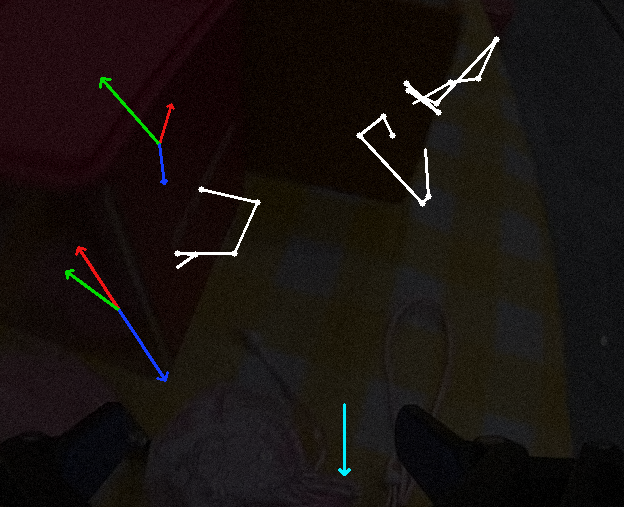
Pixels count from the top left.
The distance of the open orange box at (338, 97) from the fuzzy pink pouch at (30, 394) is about 183 mm.
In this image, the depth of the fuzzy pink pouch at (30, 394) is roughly 177 mm.
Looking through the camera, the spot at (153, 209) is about 142 mm away.
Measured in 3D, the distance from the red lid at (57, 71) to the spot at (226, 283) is 120 mm.
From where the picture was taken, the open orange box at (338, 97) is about 212 mm away.
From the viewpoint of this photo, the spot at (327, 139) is 232 mm away.
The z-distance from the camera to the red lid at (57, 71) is 132 mm.
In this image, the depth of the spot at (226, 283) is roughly 221 mm.
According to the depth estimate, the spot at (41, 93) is 125 mm from the camera.
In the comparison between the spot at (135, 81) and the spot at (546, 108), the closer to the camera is the spot at (135, 81).
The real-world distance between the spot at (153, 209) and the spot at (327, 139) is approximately 112 mm.
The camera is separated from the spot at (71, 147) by 111 mm.
